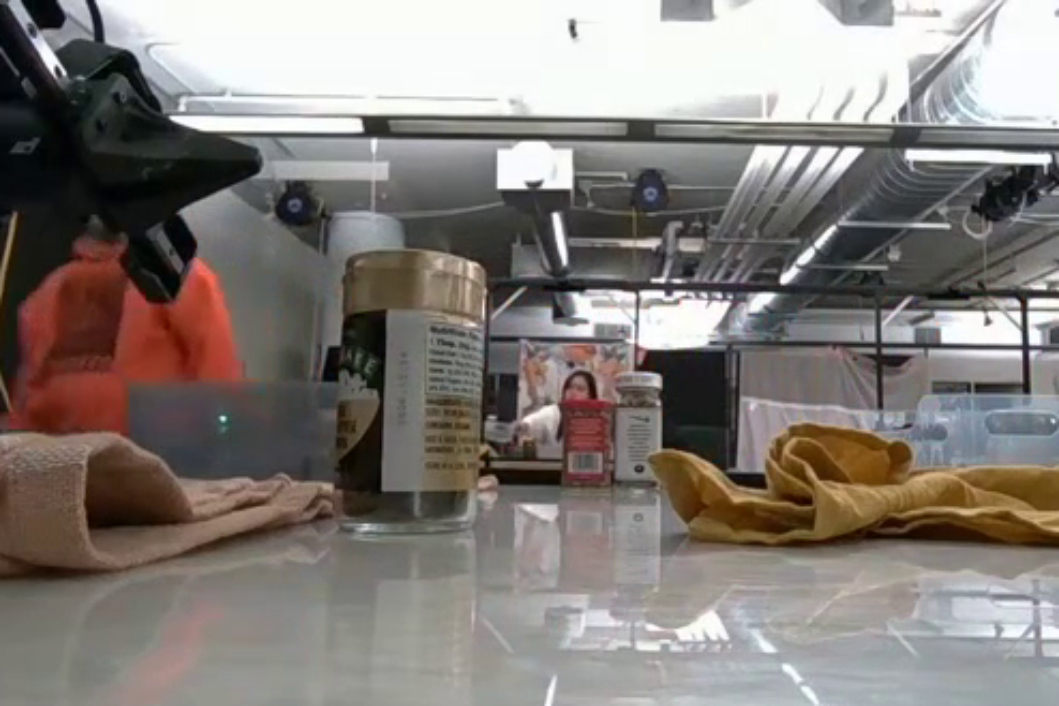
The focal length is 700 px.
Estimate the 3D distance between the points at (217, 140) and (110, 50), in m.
0.094
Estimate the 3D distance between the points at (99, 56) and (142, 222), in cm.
10.2
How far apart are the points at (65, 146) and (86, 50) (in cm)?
8.2
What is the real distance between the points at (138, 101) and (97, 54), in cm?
5.7
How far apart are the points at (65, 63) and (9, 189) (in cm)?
8.3
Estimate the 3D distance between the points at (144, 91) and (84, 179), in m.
0.091
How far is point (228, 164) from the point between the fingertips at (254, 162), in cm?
1.4
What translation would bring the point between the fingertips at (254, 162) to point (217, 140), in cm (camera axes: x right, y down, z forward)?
-1.7, -1.0, -0.6
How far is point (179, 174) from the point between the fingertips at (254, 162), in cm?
3.7
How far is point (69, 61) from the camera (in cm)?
39.0
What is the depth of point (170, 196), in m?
0.377
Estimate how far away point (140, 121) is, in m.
0.373
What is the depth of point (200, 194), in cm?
38.3
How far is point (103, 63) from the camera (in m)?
0.397
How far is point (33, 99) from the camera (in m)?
0.335
